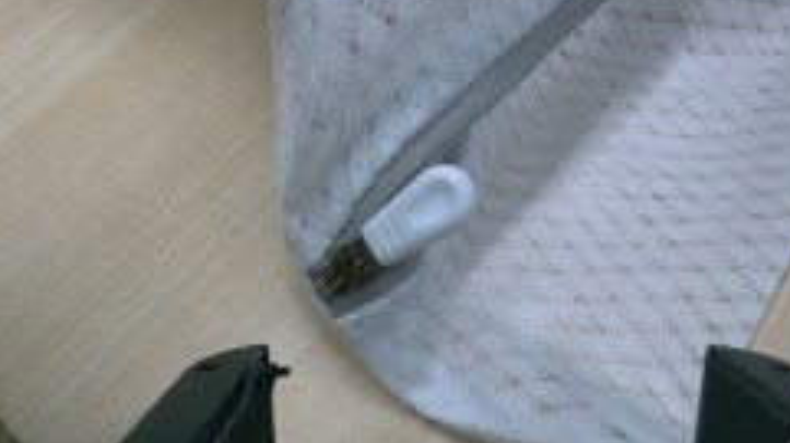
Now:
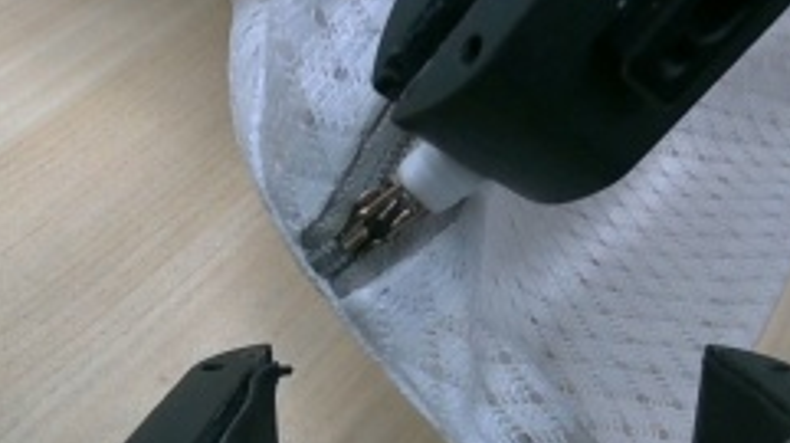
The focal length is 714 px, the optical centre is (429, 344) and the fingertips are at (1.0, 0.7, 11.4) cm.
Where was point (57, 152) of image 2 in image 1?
[108, 97]
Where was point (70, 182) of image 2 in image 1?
[123, 124]
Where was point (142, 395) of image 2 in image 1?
[207, 319]
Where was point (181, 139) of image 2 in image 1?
[224, 75]
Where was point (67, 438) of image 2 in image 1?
[141, 361]
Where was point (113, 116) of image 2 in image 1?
[158, 57]
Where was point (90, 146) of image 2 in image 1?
[138, 88]
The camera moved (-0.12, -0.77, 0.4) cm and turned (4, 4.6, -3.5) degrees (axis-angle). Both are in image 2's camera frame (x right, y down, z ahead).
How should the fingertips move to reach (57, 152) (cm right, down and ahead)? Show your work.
Match in image 1: (108, 97)
Lens distortion: small
Corrected for the turn = (108, 97) rotated by (-4, -4.6, 3.5) degrees = (59, 122)
Parallax in y = 122 - 152 = -30 px
Pixels from centre = 122 - 344 = -222 px
Depth = (focal length * move down - pixels from centre * move ahead) / parallax = (714 * (-0.77) - (-222) * 0.4) / (-30) = (-549.78 - (-88.8)) / (-30) = -460.98 / (-30) = 15.4 cm
Right of the camera = (x - centre x) * depth / focal length = (57 - 429) * 15.4 / 714 = -8.0 cm
Down from the camera = (y - centre y) * depth / focal length = (152 - 344) * 15.4 / 714 = -4.1 cm
From the fingertips = (right, down, depth) - fingertips = (-8.0, -4.1, 15.4) - (1.0, 0.7, 11.4) = (-9.0, -4.8, 4.0) cm
Would the fingertips close on that exact spot? no
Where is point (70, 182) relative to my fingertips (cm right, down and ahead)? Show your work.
Match in image 1: (123, 124)
Lens distortion: small
Corrected for the turn = (123, 124) rotated by (-4, -4.6, 3.5) degrees = (73, 150)
Parallax in y = 150 - 182 = -32 px
Pixels from centre = 150 - 344 = -194 px
Depth = (focal length * move down - pixels from centre * move ahead) / parallax = (714 * (-0.77) - (-194) * 0.4) / (-32) = (-549.78 - (-77.6)) / (-32) = -472.18 / (-32) = 14.8 cm
Right of the camera = (x - centre x) * depth / focal length = (70 - 429) * 14.8 / 714 = -7.4 cm
Down from the camera = (y - centre y) * depth / focal length = (182 - 344) * 14.8 / 714 = -3.4 cm
From the fingertips = (right, down, depth) - fingertips = (-7.4, -3.4, 14.8) - (1.0, 0.7, 11.4) = (-8.4, -4.1, 3.4) cm
Would the fingertips close on that exact spot? no
